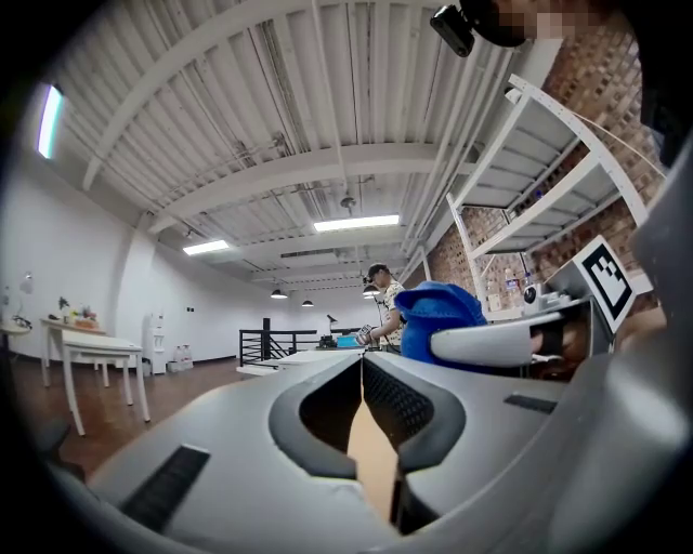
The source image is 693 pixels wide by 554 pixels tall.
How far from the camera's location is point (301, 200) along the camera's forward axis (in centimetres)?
229.8

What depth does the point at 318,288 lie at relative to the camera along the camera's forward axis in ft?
14.442

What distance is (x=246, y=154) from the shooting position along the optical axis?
140.5cm

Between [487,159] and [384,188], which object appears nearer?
[487,159]

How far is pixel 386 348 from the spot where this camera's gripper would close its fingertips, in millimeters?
1367

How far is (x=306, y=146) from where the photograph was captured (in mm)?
1509

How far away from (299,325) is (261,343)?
122.9 centimetres

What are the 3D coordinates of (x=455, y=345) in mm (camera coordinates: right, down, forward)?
(73, 53, 104)

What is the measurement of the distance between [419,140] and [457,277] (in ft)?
6.507

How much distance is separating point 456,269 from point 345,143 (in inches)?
91.54

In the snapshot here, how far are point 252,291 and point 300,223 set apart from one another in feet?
9.432

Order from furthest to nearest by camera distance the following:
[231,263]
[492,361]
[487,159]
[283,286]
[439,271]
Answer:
1. [283,286]
2. [231,263]
3. [439,271]
4. [487,159]
5. [492,361]

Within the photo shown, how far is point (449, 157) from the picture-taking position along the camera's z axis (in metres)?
1.431

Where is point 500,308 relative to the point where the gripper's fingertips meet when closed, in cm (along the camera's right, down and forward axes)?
(88.1, 16.1, 69.0)

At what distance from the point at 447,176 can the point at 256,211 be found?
281.9cm

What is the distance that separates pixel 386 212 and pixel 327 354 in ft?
7.786

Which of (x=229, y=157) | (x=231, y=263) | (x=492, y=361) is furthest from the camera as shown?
(x=231, y=263)

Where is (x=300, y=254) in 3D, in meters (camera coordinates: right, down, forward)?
(-1.208, -0.423, 3.458)

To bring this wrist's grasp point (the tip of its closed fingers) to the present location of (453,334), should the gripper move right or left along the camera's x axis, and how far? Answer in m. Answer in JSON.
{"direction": "right", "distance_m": 0.065}

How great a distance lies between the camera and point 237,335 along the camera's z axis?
3.434m

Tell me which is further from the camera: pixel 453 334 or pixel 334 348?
pixel 334 348

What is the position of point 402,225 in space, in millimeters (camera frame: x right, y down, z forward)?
(921, -965, 3111)

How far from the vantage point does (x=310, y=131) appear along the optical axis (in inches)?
53.07

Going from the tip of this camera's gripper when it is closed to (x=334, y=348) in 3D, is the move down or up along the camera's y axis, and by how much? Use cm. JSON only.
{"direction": "down", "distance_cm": 87.1}

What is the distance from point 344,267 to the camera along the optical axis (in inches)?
167.06

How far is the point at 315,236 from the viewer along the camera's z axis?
10.286 feet

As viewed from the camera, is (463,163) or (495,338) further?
(463,163)
